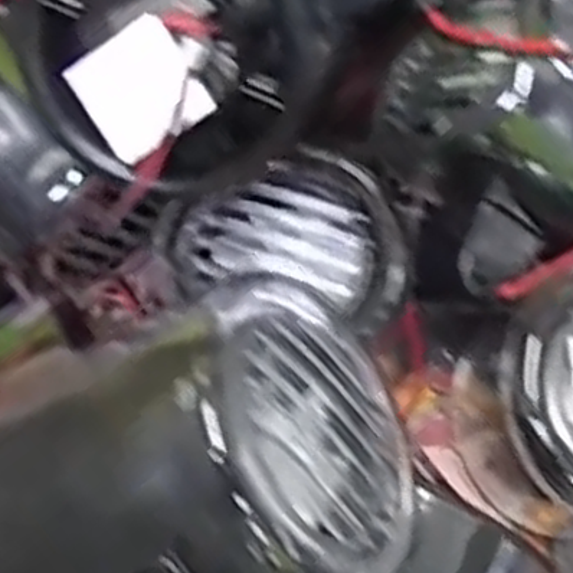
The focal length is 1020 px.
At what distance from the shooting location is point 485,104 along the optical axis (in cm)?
20.9

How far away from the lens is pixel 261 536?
0.538 feet

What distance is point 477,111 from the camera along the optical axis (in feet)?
0.692

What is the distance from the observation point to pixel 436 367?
26.1 cm

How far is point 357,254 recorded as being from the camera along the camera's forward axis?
0.723ft

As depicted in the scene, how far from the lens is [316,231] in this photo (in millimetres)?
220

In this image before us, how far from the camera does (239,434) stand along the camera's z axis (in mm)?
157

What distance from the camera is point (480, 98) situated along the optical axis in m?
0.211

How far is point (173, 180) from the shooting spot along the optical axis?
0.204 m
